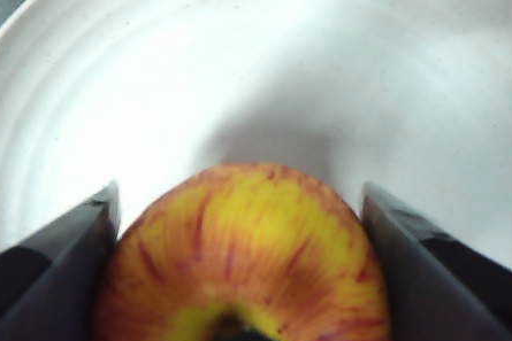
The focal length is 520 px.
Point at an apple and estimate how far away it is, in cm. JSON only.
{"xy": [244, 274], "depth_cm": 9.2}
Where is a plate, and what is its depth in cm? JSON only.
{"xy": [244, 32], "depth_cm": 15.5}
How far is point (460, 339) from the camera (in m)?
0.086
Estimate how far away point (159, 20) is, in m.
0.155
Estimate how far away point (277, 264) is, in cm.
9.2
